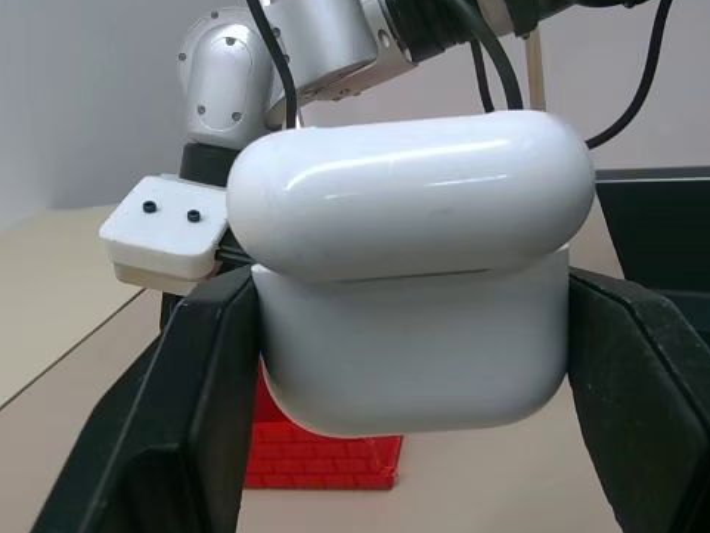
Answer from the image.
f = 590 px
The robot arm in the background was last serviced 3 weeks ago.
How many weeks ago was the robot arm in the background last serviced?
It was last serviced 3 weeks ago.
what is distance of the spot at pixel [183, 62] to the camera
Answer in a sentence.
The depth is 28.4 cm.
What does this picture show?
A glossy white rounded case is held between two dark gripper jaws, with a white and grey robot arm, black cables and a red object on a light tabletop behind it.
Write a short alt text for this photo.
A white rounded case gripped between two black jaws in front of a robot arm.
